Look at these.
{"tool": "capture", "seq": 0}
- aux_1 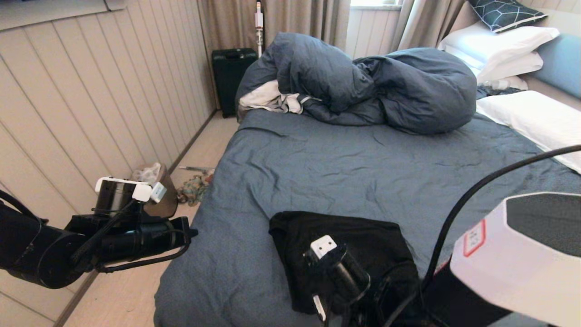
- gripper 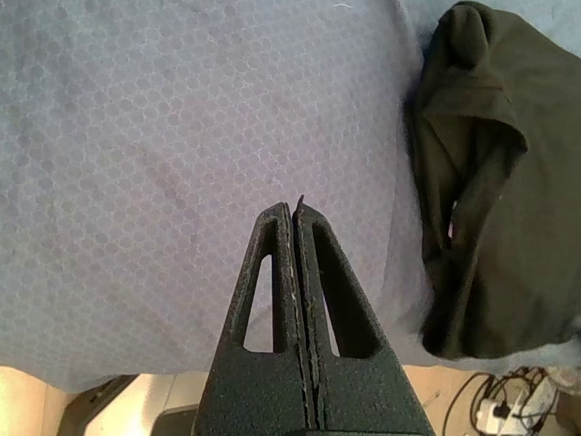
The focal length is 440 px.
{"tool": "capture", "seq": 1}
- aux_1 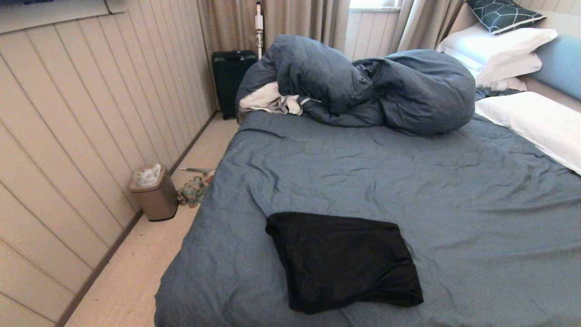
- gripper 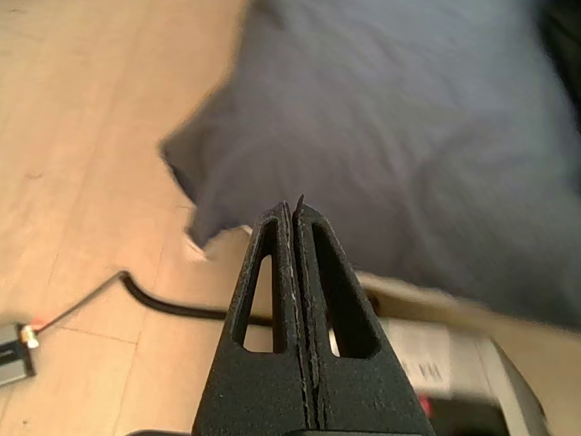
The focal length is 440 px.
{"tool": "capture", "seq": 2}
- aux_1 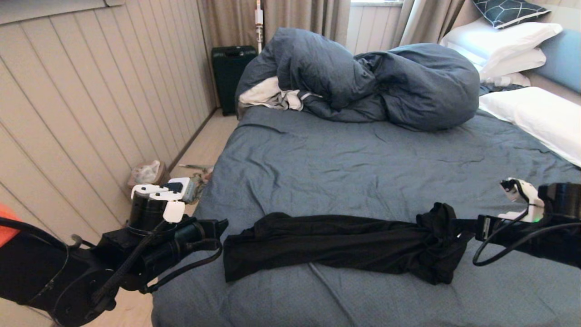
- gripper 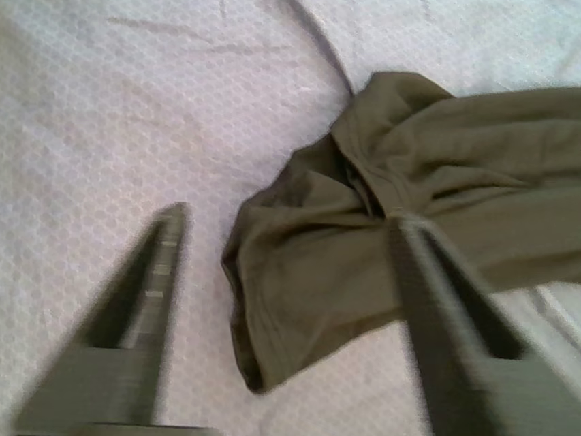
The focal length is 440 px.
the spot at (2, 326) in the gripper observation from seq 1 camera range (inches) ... 29
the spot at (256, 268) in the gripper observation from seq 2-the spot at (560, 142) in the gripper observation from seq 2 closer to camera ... spot at (256, 268) in the gripper observation from seq 2
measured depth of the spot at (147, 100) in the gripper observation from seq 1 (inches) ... 37
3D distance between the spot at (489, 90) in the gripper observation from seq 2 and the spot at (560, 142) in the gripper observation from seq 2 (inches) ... 3
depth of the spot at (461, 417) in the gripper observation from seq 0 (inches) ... 47
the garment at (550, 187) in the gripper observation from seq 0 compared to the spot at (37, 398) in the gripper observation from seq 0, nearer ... garment at (550, 187) in the gripper observation from seq 0
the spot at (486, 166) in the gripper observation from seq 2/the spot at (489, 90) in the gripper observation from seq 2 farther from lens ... spot at (489, 90) in the gripper observation from seq 2
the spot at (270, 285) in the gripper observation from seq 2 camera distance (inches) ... 9
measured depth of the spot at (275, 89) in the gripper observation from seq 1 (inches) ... 16
